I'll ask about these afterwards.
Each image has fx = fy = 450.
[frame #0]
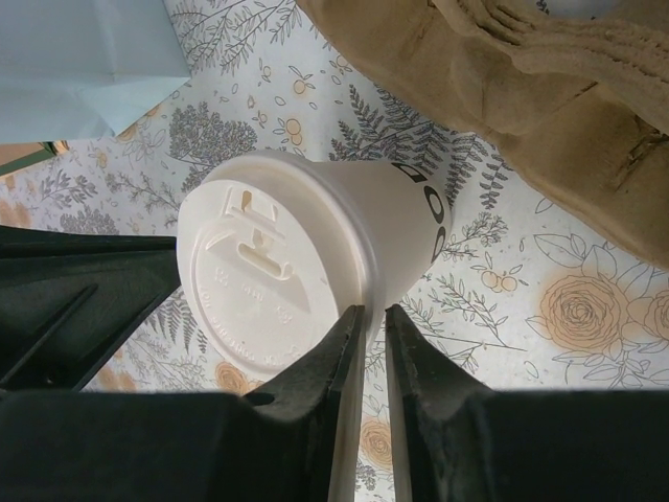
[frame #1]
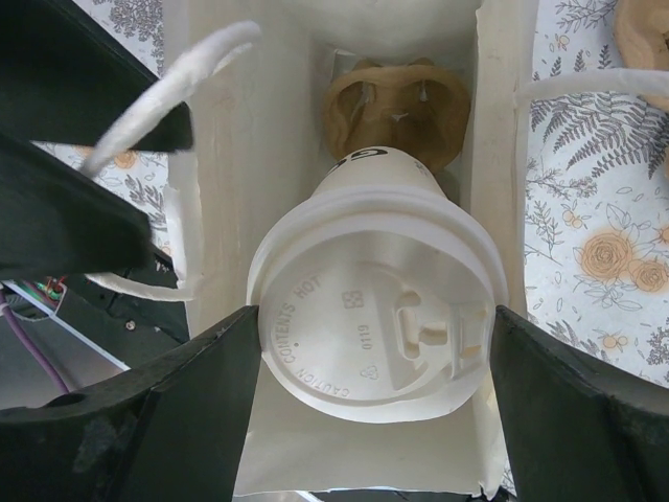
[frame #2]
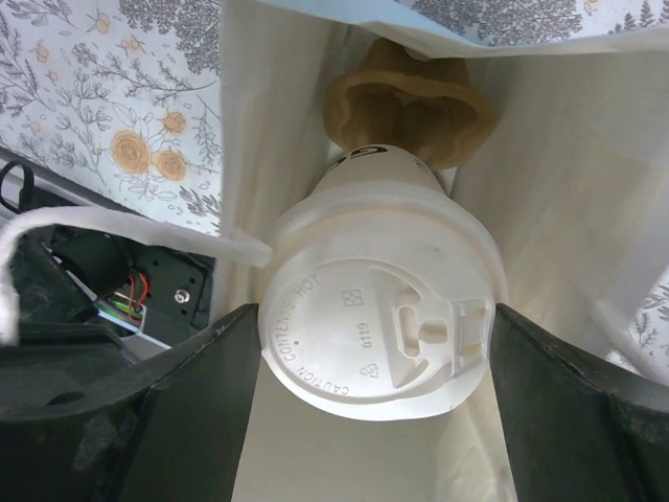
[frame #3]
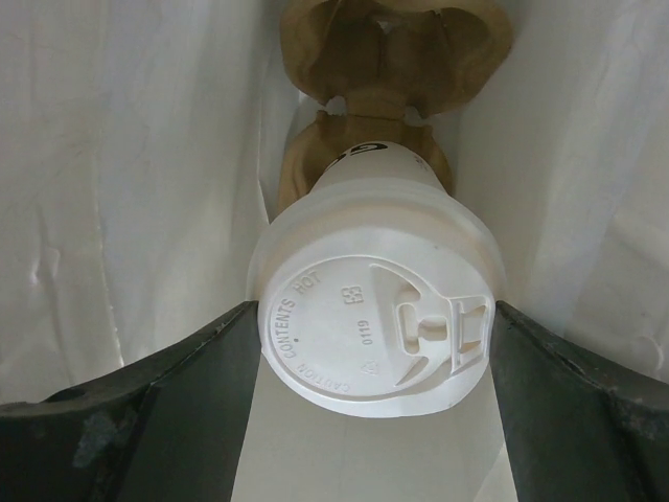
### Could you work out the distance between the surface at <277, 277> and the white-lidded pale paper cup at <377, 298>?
31 mm

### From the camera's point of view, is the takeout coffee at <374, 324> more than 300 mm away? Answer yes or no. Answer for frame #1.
No

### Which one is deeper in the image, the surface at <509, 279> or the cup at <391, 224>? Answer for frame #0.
The surface at <509, 279>

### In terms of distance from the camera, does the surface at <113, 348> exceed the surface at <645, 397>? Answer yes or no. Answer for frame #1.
Yes

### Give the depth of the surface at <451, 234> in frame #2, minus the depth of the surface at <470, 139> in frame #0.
-91 mm

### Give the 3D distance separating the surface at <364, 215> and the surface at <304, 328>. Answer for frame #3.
40 mm

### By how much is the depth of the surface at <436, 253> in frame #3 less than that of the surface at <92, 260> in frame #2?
293 mm

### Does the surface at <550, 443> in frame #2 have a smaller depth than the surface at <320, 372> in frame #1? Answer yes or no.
Yes

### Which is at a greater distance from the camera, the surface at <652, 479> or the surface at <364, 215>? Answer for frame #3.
The surface at <364, 215>

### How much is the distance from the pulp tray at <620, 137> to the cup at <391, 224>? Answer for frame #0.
100 mm

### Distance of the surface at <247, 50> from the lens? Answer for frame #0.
289 mm

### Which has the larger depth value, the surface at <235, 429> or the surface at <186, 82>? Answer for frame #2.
The surface at <186, 82>

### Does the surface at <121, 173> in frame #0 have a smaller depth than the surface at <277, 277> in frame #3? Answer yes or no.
No

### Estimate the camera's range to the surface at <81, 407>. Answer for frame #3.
69 mm

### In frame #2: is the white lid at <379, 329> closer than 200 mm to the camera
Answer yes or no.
Yes

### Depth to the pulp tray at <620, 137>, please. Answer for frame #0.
172 mm

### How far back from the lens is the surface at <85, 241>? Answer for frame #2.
431 mm

